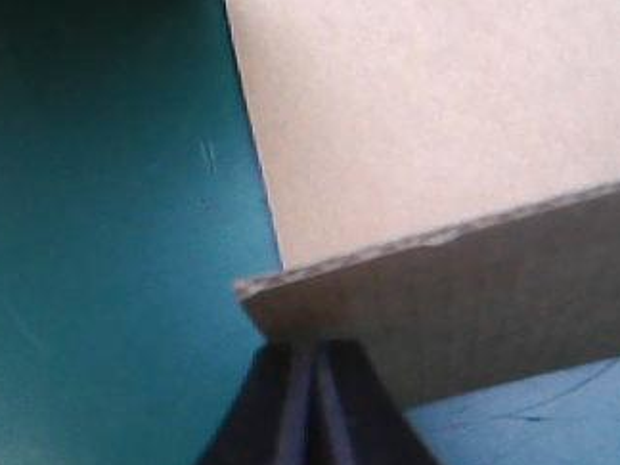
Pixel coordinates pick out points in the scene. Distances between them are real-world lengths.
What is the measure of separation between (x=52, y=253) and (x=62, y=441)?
39mm

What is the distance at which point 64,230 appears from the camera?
0.676 feet

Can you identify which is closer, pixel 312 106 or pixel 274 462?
pixel 274 462

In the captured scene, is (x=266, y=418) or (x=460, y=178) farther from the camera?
(x=460, y=178)

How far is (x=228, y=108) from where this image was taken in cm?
20.8

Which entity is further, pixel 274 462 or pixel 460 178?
pixel 460 178

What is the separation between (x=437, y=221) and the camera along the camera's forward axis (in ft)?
0.661

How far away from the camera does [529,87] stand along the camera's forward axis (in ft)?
0.672

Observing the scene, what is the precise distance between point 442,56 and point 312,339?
0.100m

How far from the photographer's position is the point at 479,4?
20.8 centimetres

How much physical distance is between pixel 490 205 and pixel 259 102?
0.055m

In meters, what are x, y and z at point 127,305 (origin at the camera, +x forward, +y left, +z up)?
(0.202, 0.039, -0.015)

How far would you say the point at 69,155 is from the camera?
0.685 feet

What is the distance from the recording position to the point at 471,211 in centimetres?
20.1

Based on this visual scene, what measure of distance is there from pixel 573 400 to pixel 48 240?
0.115 m

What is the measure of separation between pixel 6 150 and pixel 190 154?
0.135ft

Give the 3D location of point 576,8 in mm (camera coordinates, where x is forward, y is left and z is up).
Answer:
(207, -59, 50)

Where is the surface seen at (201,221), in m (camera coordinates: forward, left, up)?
(0.205, 0.023, 0.003)

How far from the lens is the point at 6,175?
209 millimetres

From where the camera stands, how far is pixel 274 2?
8.32 inches
